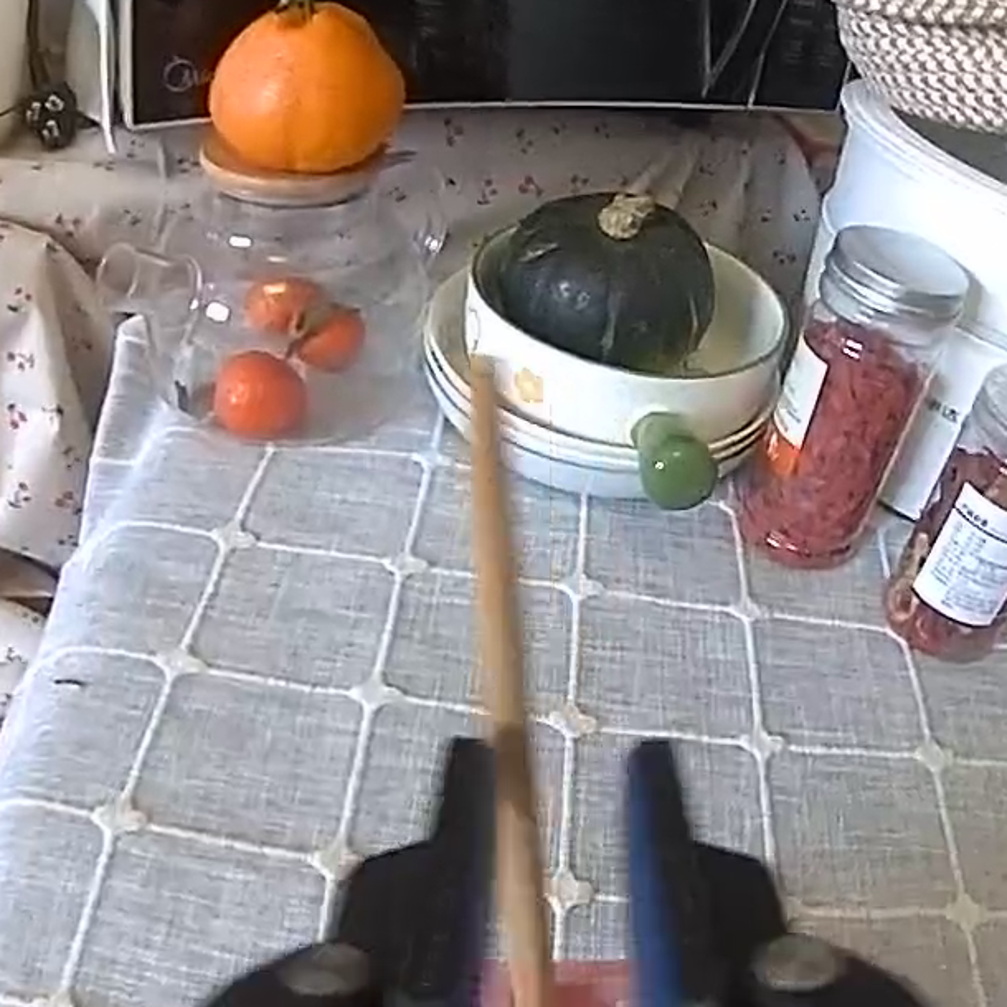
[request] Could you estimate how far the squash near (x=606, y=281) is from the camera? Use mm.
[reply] About 425 millimeters.
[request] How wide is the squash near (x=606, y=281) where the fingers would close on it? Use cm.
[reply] Around 9.6 centimeters, I'd say.
